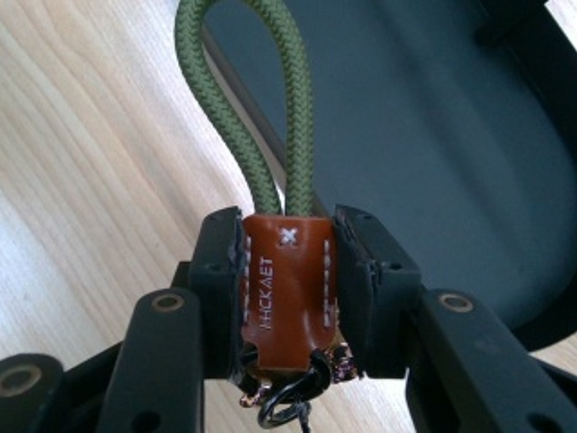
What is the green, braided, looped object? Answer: A cord loop
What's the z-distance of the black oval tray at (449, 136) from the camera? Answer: 230mm
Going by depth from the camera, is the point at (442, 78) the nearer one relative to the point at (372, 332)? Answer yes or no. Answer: no
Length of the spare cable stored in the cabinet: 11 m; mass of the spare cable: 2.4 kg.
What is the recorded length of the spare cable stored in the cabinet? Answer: 11 m
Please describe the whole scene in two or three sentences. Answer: A black gripper holds a brown leather piece with white stitching and lettering, from which a loop of green braided cord extends. Black metal hardware is attached at the other end of the leather. Beneath them are a light wood-grain surface and a dark tray with a raised black rim.
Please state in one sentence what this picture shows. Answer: A black two-jawed gripper holds a brown leather key fob with a green braided cord loop above a light wood surface and a dark tray.
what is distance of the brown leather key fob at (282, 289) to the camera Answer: 92mm
